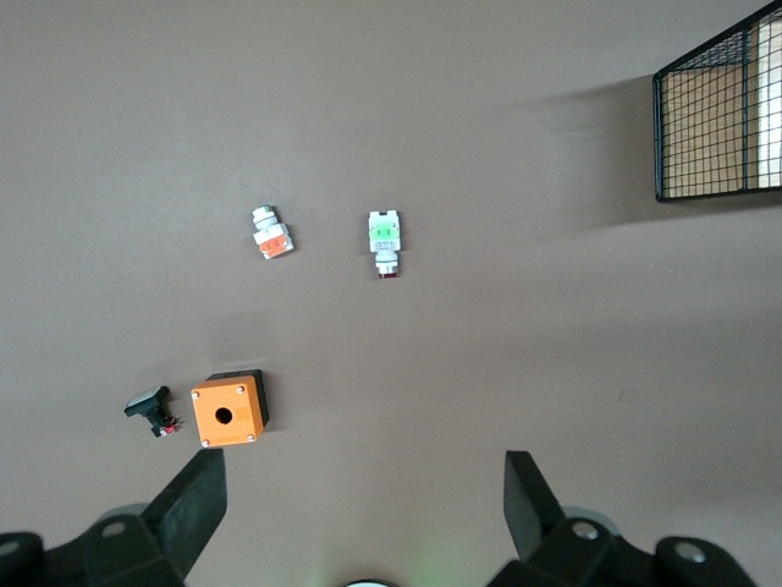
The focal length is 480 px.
In the wrist camera view, aligning the jaws with the red button @ (387, 242) takes a move of 1 millimeter to the right and 94 millimeters up.
From the look of it, the red button @ (387, 242) is 585 millimeters from the camera.
